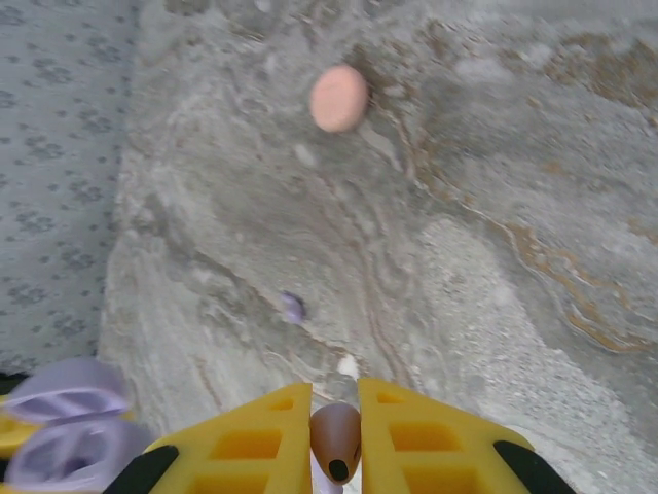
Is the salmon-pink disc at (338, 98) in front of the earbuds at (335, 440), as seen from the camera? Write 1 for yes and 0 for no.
0
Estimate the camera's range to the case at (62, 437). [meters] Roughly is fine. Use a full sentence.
The distance from the camera to the case at (62, 437) is 0.14 meters.
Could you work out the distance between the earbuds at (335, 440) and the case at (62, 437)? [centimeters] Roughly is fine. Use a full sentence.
The real-world distance between the earbuds at (335, 440) and the case at (62, 437) is approximately 11 centimeters.
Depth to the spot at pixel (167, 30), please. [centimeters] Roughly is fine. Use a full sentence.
The estimated depth of the spot at pixel (167, 30) from the camera is 55 centimeters.
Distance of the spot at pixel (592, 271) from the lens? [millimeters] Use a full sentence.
Measured from the camera, the spot at pixel (592, 271) is 198 millimeters away.
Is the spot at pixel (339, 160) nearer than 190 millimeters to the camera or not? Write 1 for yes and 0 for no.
0
